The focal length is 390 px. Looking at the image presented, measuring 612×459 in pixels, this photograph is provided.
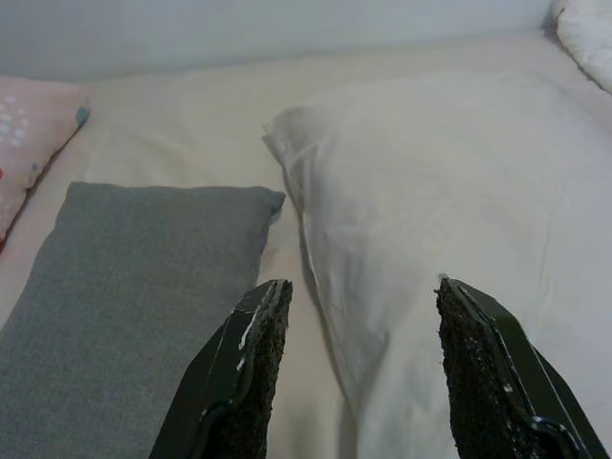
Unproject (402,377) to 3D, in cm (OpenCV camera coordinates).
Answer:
(6.4, 10.1, 26.3)

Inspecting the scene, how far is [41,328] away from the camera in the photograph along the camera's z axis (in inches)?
12.06

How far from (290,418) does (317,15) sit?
31.09 inches

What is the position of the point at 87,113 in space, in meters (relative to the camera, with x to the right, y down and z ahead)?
(-0.435, -0.227, 0.761)

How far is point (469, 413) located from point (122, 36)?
3.233 feet

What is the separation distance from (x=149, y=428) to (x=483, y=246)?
0.27 meters

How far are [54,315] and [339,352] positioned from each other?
9.72 inches

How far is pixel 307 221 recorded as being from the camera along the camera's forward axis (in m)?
0.46

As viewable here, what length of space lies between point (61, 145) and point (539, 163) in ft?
2.37

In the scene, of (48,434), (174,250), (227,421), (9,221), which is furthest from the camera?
(9,221)

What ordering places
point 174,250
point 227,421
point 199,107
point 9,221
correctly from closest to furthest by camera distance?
point 227,421 → point 174,250 → point 9,221 → point 199,107

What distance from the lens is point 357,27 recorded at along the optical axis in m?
0.85

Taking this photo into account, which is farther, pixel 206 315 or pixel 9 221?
pixel 9 221

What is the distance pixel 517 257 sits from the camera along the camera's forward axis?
27.0cm

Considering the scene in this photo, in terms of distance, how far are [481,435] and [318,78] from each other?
2.680 feet

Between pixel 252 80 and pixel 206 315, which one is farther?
pixel 252 80

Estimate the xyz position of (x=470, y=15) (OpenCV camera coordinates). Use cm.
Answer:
(35.6, -46.6, 84.4)

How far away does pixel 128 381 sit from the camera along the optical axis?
11.09 inches

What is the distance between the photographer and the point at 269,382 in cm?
9.3

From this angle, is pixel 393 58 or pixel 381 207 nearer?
pixel 381 207

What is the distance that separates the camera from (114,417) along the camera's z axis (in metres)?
0.27

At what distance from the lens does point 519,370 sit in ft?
0.23

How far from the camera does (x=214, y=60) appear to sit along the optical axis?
0.88 m
